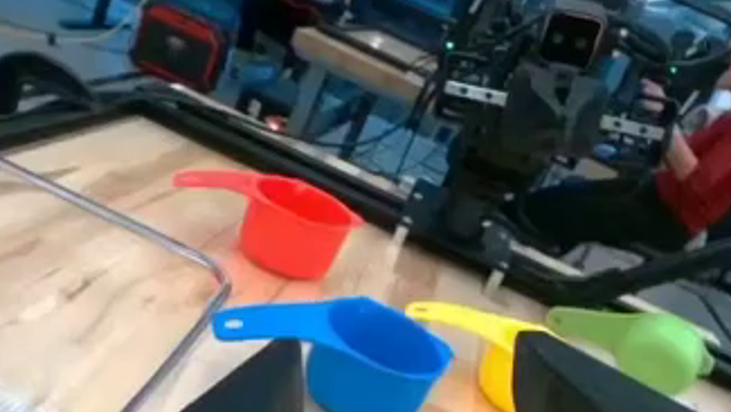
shallower of pixel <298, 113> and pixel <59, 37> ... pixel <298, 113>
sensor-to-pixel <462, 372> distance ... 53.7 cm
pixel <154, 395> z-depth ... 36.8 cm
camera proximity pixel <34, 28> vs pixel <455, 266> ... pixel <455, 266>
pixel <525, 68> depth (from camera) ... 56.3 cm
